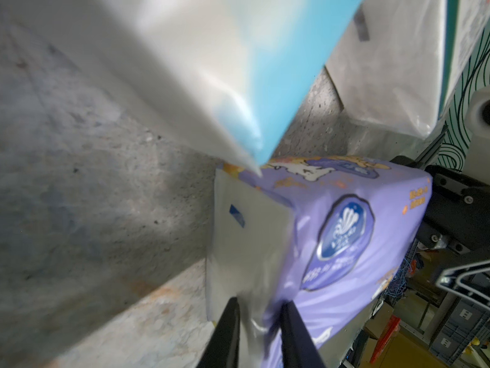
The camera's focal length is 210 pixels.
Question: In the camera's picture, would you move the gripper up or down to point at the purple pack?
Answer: up

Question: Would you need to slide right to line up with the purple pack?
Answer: yes

